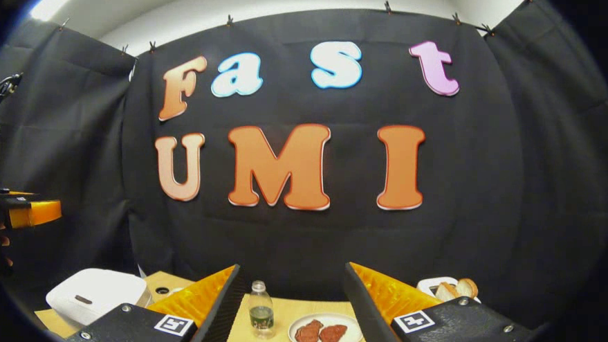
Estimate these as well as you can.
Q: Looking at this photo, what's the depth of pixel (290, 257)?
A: 75.7 centimetres.
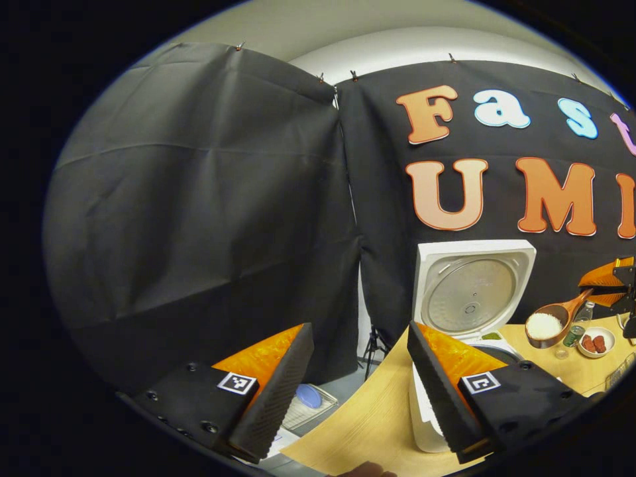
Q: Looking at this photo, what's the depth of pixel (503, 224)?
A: 52.4 centimetres.
